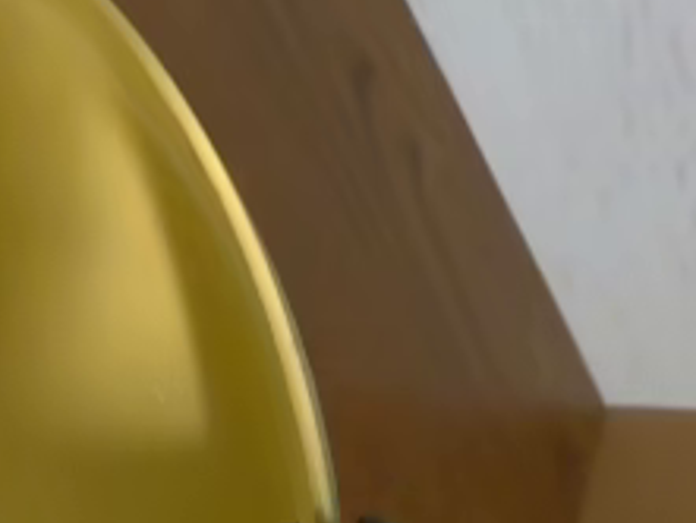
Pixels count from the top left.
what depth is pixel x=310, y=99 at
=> about 56.7 centimetres
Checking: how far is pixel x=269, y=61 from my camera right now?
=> about 53.6 centimetres
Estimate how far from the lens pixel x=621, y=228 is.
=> about 76.3 centimetres
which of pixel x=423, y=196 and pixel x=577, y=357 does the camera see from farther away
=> pixel x=577, y=357
